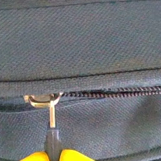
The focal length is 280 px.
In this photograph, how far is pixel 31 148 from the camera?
0.14 m

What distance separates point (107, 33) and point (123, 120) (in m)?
0.06

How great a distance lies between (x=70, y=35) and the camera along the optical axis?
0.11 m

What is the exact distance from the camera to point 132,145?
16.2 cm

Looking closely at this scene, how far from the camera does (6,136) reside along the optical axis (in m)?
0.13

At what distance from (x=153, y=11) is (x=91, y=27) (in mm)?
30

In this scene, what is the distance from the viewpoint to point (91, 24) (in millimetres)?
114

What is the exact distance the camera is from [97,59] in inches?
4.24

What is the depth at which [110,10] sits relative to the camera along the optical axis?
0.12 meters

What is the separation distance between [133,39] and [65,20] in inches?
1.14

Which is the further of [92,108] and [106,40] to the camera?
[92,108]

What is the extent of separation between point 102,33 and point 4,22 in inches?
1.58

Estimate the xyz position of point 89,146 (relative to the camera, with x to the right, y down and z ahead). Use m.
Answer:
(0.004, 0.036, 0.155)

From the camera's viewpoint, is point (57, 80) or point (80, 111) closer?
point (57, 80)

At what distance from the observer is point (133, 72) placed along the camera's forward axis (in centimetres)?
10.8

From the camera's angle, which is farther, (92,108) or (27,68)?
(92,108)

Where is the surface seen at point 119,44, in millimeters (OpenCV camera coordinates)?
(15, -15, 112)
